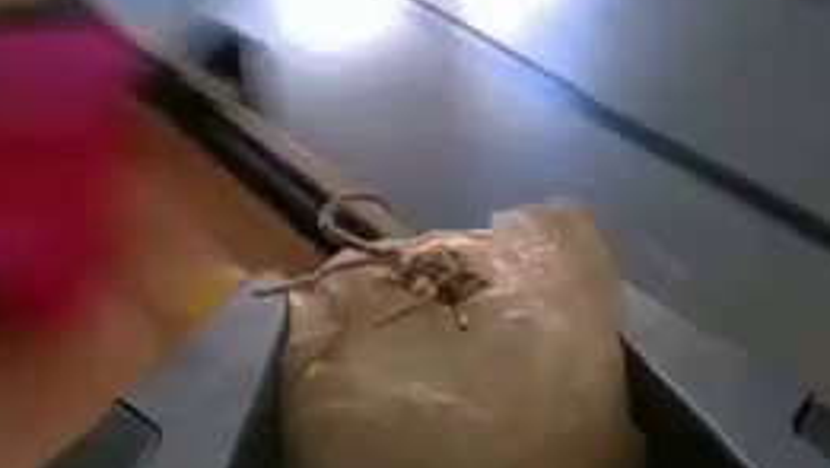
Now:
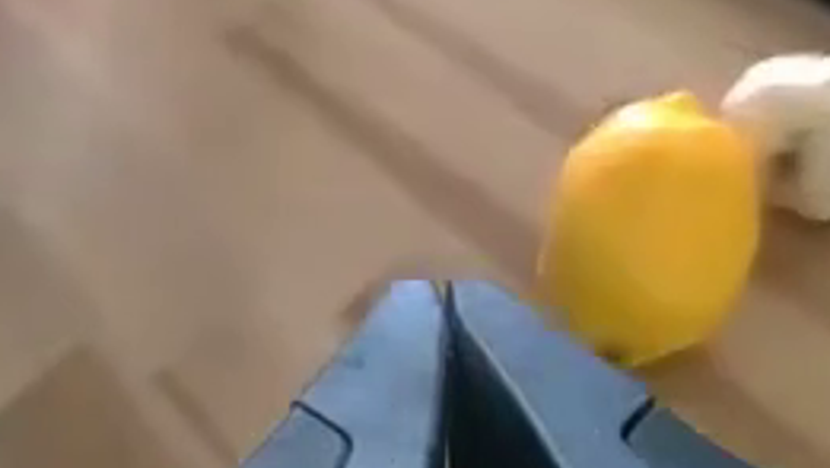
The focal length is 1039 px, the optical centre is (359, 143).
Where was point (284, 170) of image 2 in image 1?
out of view
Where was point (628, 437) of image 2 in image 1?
on the gripper
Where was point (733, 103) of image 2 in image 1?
out of view
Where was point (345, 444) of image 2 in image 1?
on the gripper
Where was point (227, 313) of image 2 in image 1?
out of view
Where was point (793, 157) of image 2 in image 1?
out of view
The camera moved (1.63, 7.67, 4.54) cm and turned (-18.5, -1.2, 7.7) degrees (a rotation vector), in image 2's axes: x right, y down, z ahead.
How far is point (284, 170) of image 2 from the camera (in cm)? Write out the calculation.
Match in image 1: out of view, so can't triangulate
Estimated depth: about 31.6 cm
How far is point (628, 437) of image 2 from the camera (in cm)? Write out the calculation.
Match in image 1: it moves with the camera, so can't triangulate
Estimated depth: about 7.0 cm
